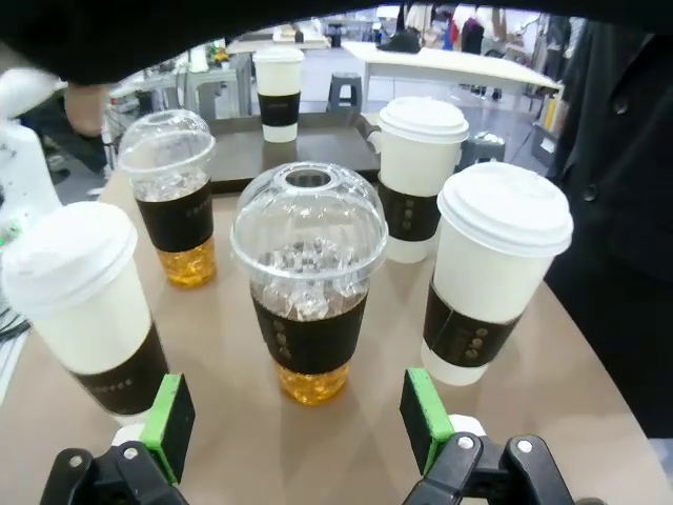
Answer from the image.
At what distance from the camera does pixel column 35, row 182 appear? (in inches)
22.9 inches

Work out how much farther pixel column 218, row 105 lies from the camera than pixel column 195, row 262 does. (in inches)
89.9 inches

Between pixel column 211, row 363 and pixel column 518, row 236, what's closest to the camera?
pixel column 518, row 236

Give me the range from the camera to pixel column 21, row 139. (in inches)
20.5 inches

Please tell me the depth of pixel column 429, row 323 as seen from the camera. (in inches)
11.4 inches

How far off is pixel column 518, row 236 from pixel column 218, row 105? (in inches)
114.4 inches

